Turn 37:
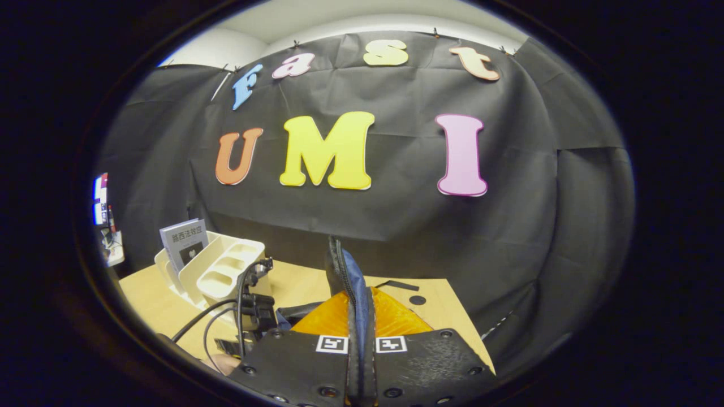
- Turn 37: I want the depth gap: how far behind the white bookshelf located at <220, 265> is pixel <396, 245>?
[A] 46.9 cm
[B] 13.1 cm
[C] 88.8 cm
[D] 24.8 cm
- D
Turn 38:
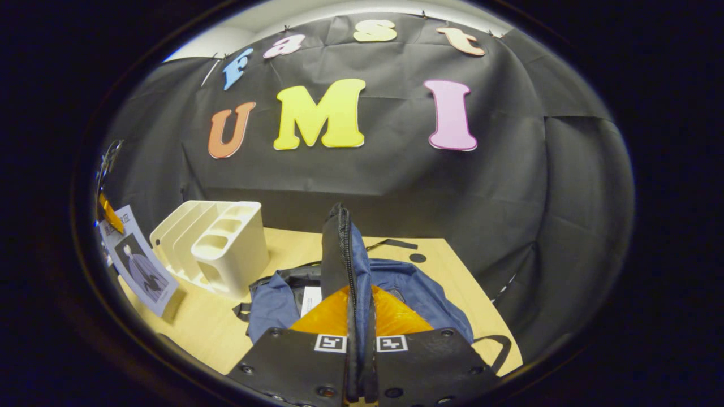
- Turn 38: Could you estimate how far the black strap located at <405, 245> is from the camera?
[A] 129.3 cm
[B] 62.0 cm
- B
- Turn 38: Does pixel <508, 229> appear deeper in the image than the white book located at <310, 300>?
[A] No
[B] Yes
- B
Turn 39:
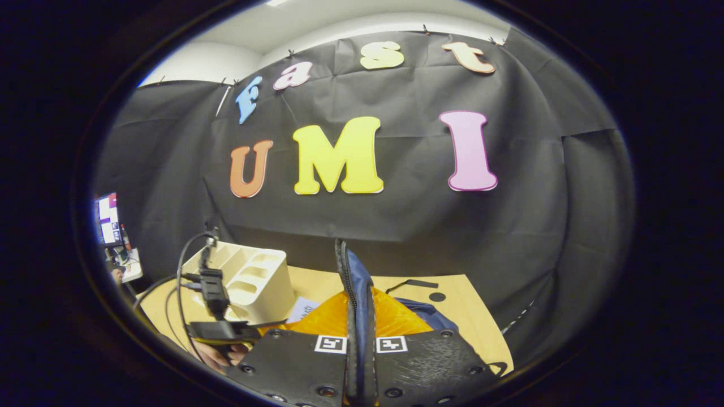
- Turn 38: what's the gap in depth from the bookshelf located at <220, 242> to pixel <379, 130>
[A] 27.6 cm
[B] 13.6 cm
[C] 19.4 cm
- C
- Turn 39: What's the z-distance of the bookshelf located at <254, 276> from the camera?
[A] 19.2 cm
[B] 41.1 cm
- B
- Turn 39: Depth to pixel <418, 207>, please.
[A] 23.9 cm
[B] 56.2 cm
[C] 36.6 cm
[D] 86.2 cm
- B
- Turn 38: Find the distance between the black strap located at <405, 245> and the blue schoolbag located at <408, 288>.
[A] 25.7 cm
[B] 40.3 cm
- A
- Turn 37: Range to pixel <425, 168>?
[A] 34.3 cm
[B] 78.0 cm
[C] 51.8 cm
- C
